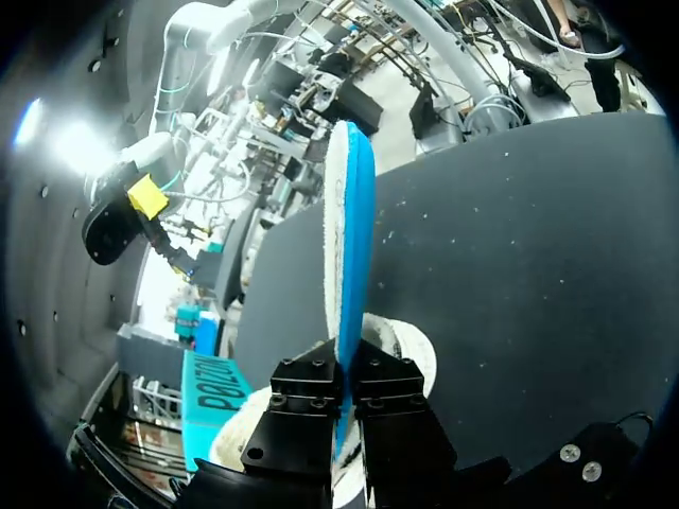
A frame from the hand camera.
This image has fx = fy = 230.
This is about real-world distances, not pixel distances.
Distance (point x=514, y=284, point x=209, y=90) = 216 inches
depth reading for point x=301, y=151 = 80 inches
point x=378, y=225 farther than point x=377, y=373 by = 7 inches
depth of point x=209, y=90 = 119 inches
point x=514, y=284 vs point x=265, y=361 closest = Point x=514, y=284
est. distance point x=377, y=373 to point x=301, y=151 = 91 inches
